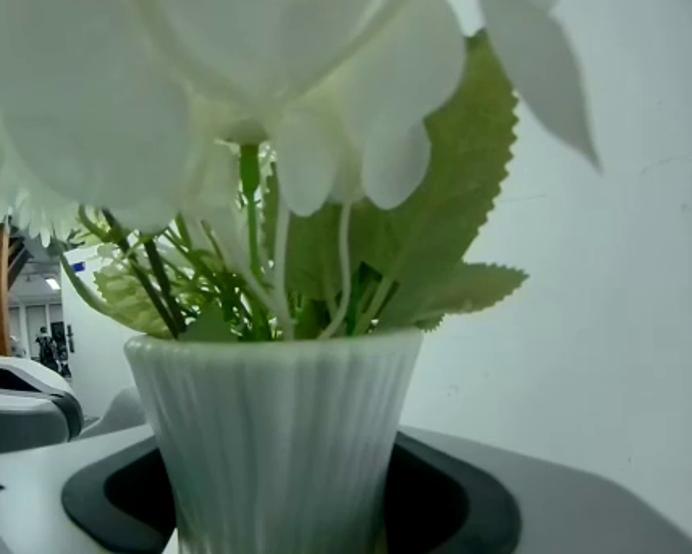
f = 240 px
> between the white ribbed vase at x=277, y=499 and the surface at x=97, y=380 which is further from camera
the surface at x=97, y=380
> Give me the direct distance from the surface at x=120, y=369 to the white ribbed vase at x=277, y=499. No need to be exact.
313 cm
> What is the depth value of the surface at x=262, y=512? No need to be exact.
4 cm
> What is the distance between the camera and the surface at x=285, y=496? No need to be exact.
5 cm
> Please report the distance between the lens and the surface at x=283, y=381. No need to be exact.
5 cm
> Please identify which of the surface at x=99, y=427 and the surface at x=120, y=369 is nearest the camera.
the surface at x=99, y=427
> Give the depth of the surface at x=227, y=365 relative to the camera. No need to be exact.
4 cm
